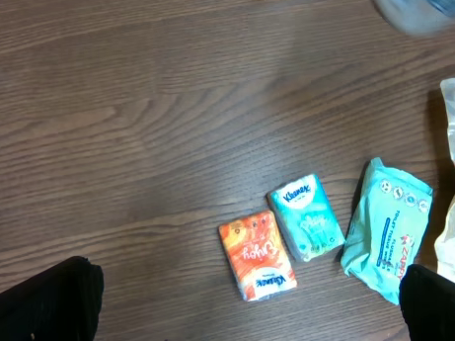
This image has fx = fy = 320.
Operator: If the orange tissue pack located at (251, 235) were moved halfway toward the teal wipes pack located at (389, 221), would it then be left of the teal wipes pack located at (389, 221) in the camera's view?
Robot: Yes.
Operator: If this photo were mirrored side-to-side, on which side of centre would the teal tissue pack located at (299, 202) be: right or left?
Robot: Left.
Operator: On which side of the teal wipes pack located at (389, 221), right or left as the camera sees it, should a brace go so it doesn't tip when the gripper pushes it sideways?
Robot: Right.
